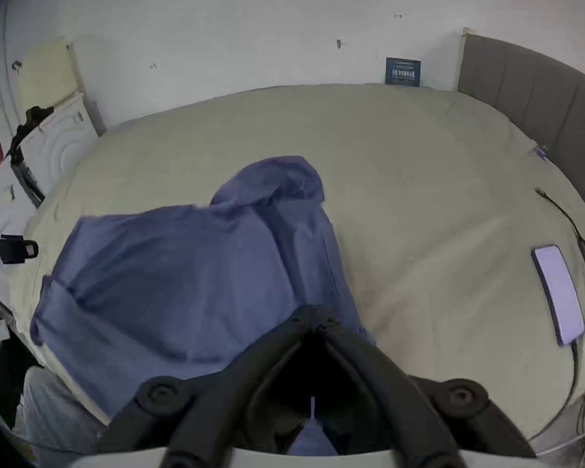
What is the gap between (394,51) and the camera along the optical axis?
25.93 inches

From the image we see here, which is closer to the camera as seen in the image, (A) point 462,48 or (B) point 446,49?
(A) point 462,48

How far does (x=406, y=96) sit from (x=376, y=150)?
1.479ft

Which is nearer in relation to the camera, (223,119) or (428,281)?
(428,281)

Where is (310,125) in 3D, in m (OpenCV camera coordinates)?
(0.041, -0.263, 0.485)

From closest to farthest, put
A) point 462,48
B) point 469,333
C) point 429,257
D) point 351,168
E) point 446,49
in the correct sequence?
point 469,333 → point 429,257 → point 351,168 → point 462,48 → point 446,49

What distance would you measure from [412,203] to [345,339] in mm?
278

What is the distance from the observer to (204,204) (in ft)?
1.156

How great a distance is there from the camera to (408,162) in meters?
0.344

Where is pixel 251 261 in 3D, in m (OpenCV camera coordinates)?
(-0.047, 0.031, 0.247)

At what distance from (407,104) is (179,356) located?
785 mm

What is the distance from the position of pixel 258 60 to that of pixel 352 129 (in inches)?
28.06

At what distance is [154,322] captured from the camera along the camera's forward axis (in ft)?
0.726

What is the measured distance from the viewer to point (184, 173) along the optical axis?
42.7 centimetres

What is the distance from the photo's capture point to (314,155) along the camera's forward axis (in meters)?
0.396

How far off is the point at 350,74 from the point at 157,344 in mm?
1116

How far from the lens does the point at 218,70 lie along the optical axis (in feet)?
2.683

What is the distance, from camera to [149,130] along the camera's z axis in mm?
721

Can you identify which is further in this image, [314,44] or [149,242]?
[314,44]

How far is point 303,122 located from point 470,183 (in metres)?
0.417

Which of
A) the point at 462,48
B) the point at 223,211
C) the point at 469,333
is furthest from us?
the point at 462,48

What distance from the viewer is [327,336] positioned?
0.080m

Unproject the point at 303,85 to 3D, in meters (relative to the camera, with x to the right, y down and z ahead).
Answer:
(0.035, -0.672, 0.829)
